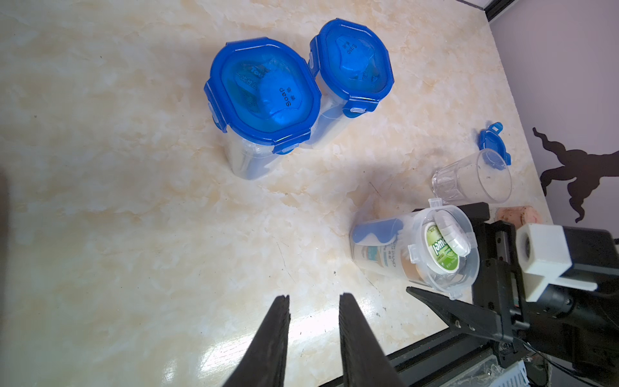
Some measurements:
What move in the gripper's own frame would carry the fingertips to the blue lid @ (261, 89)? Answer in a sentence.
Your fingertips get to the blue lid @ (261, 89) if you move the hand 38 mm to the left, 75 mm up and 114 mm forward.
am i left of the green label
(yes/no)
yes
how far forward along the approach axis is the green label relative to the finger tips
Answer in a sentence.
The axial distance from the jaws to the green label is 90 mm.
